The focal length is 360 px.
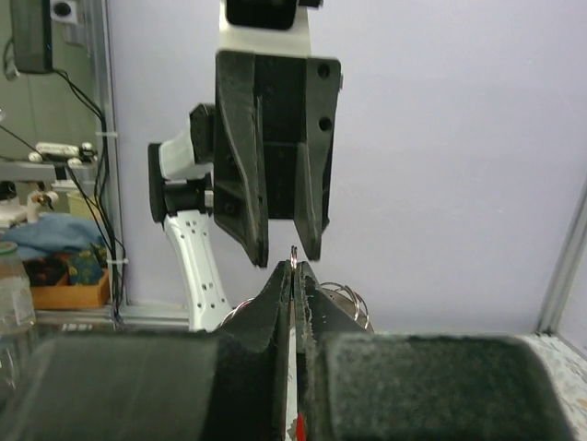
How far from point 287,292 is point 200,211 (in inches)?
18.84

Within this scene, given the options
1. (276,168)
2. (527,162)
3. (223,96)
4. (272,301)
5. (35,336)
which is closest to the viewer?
(272,301)

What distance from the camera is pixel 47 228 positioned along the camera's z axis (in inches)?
35.98

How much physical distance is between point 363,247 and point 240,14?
643 millimetres

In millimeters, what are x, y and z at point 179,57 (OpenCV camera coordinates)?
(-209, -297, 660)

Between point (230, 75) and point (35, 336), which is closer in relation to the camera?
point (230, 75)

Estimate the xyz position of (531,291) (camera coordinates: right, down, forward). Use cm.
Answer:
(57.9, 17.2, 86.2)

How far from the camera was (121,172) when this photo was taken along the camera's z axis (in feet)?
2.353

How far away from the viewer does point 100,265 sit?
0.841m

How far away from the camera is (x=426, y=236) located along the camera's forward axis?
2.628ft

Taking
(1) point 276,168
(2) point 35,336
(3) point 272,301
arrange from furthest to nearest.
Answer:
(2) point 35,336
(1) point 276,168
(3) point 272,301

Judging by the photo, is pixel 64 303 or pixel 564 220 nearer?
pixel 64 303

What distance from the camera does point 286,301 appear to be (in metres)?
0.102

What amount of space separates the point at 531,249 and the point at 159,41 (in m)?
0.902

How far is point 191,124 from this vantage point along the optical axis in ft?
1.190

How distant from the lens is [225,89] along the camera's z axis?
0.646 feet

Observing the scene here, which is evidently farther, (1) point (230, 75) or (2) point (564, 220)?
(2) point (564, 220)

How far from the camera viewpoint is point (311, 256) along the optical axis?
0.544 feet

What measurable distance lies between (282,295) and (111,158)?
0.695 meters

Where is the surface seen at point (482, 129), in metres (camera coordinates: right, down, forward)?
(0.388, -0.186, 0.734)

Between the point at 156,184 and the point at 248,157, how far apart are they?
40.1 cm

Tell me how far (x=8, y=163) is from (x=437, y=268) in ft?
2.948

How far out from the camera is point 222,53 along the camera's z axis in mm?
197
